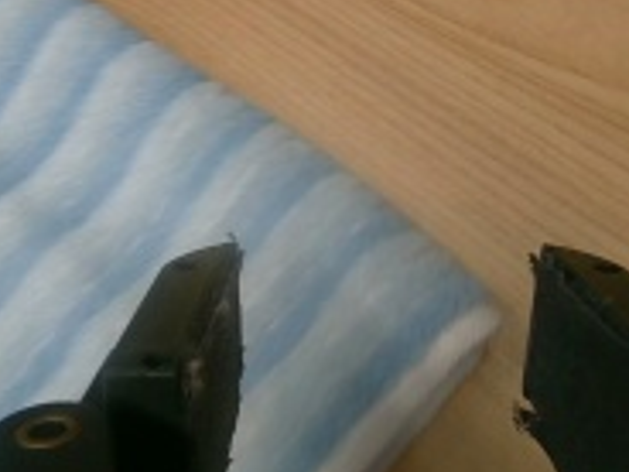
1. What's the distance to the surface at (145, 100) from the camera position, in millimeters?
178 millimeters or so.
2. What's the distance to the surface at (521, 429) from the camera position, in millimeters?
144 millimeters or so.
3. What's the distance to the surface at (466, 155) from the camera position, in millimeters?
169 millimeters or so.
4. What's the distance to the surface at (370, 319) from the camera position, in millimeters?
152 millimeters or so.
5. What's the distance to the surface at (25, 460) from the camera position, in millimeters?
64 millimeters or so.
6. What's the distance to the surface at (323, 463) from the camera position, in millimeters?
142 millimeters or so.
